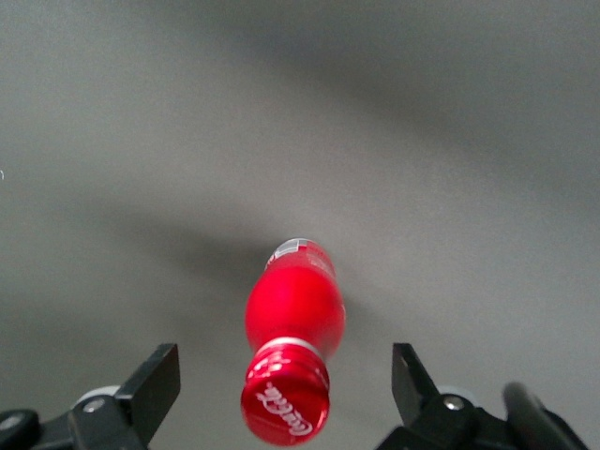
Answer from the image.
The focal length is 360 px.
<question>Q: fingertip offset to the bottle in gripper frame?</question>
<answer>Looks like 6 mm right, 21 mm up and 8 mm back.</answer>
